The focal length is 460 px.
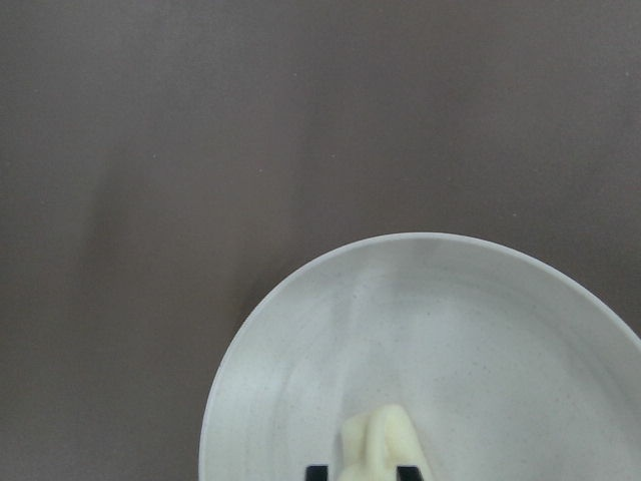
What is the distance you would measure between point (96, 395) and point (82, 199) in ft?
0.42

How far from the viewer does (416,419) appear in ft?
0.69

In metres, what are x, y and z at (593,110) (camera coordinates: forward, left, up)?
(0.211, -0.124, 0.059)

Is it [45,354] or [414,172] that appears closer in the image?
[414,172]

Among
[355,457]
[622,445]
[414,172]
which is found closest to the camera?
[622,445]

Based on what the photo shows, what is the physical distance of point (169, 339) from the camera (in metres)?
0.27

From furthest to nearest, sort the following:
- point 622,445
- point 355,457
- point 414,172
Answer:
point 414,172
point 355,457
point 622,445

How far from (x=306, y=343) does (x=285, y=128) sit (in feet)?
0.40

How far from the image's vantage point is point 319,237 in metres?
0.25

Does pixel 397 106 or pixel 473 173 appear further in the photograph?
pixel 397 106

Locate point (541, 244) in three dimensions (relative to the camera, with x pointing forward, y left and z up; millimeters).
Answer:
(209, -99, -2)

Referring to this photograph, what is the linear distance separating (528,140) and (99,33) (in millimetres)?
303

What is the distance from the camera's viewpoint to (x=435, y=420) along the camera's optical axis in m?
0.21

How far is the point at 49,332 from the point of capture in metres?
0.30

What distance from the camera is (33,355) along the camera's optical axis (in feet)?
0.99

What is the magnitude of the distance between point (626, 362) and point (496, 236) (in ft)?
0.24

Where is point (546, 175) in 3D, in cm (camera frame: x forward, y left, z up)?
(21.3, -10.3, 2.9)

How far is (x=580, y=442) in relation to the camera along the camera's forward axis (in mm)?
184

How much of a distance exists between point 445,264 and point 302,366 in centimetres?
8.5

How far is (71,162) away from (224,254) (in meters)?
0.14

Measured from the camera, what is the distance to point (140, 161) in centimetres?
30.1

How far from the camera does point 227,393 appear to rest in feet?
0.72

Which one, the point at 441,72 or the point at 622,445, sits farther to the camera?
the point at 441,72
